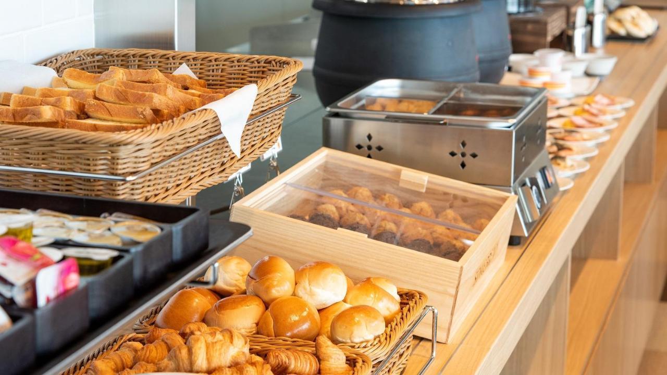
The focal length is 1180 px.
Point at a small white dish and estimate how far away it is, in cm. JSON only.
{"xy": [595, 129], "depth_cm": 262.6}
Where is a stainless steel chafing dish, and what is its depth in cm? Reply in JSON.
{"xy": [455, 135], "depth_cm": 189.7}
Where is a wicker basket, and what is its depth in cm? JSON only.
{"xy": [367, 348], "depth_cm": 137.8}
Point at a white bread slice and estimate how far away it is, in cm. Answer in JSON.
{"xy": [137, 99], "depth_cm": 142.8}
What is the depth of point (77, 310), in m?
1.056
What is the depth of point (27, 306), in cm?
103.8
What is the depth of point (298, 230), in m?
1.589
